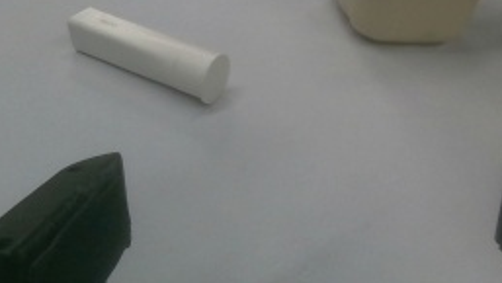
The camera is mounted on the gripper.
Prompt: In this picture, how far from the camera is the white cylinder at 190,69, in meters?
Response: 0.203 m.

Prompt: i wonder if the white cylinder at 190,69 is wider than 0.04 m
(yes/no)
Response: No.

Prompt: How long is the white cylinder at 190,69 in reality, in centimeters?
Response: 9.0 cm.

